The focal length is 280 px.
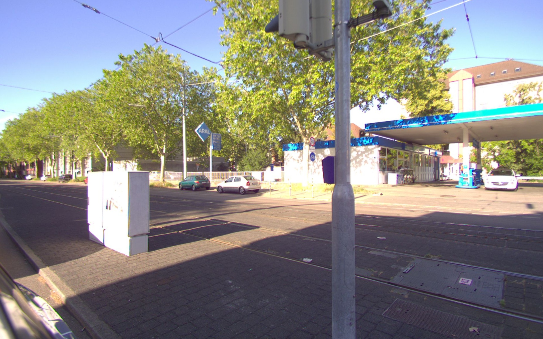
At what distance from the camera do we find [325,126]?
1977 cm

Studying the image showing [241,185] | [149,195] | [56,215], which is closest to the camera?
[149,195]

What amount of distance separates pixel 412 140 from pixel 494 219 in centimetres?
2307

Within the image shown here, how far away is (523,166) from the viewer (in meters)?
41.2

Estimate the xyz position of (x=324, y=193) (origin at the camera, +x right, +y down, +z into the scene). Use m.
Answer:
(3.98, 1.69, 19.67)

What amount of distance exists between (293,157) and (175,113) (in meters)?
18.1

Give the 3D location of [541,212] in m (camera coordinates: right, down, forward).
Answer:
(10.37, 1.60, 10.67)

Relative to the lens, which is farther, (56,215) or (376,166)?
(376,166)

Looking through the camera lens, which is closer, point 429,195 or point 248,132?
point 429,195

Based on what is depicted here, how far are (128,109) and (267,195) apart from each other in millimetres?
18490

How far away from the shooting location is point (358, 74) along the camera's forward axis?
1973mm

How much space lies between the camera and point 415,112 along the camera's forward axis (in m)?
50.1

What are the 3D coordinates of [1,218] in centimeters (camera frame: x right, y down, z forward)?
(-895, 165, 949)

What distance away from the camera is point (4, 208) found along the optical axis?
12.5 m

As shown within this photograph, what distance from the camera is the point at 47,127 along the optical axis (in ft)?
162

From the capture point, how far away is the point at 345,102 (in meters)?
1.86

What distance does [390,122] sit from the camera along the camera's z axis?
21.9 meters

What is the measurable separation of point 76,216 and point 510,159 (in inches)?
1957

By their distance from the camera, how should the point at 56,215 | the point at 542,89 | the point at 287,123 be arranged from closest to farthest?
the point at 56,215 < the point at 287,123 < the point at 542,89

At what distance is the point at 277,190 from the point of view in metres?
23.8

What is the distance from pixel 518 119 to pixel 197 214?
2138 cm

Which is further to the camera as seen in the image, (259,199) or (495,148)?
(495,148)

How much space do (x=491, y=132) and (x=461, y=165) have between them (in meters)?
29.4
